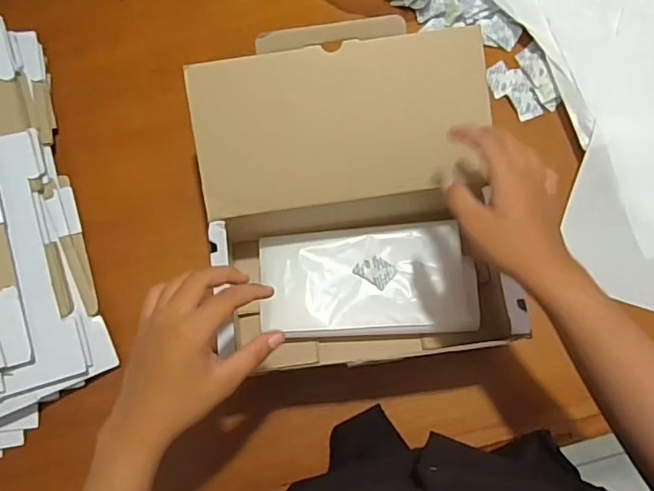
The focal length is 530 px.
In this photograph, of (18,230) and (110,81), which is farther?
(110,81)

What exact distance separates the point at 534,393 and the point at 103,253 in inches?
19.34

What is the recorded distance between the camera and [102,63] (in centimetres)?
66.5

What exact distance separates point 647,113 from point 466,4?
0.242 metres

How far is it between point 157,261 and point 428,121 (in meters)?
0.332

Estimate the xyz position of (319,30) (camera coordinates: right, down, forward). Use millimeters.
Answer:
(-7, -196, 484)

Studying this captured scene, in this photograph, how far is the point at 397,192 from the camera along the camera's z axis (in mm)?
520

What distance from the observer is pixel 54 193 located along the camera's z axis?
602 millimetres

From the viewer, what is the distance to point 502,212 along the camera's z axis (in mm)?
393

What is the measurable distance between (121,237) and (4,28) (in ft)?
0.920

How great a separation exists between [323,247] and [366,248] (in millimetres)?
46

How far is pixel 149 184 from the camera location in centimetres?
62.9

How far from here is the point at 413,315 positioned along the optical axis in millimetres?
547

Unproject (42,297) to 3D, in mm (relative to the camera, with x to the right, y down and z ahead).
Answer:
(-294, 54, 554)

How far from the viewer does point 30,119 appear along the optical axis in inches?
24.21

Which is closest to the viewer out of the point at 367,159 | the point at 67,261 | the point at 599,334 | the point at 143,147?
the point at 599,334

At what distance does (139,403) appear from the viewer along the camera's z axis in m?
0.360

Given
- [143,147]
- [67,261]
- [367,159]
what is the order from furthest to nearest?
[143,147] → [67,261] → [367,159]

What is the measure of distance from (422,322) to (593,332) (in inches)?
7.92

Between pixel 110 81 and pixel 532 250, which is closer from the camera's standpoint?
pixel 532 250

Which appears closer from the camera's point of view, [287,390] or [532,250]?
[532,250]

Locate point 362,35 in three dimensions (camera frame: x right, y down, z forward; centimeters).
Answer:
(3.3, -19.3, 48.8)

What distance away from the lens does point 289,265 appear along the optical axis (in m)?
0.568
